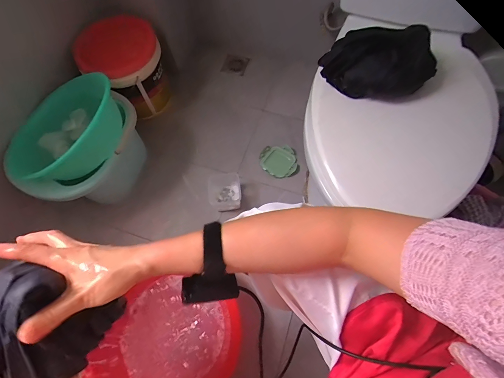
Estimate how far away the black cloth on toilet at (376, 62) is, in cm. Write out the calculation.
Opposite edges: (319, 66), (436, 60)
Physical size ≈ 23.0 cm
Apparent size = √((436 − 319)² + (66 − 60)²) = 117 px
Focal length ≈ 280 px
Depth = focal length × physical size ÷ apparent size = 280 × 23.0 ÷ 117 = 55.0 cm
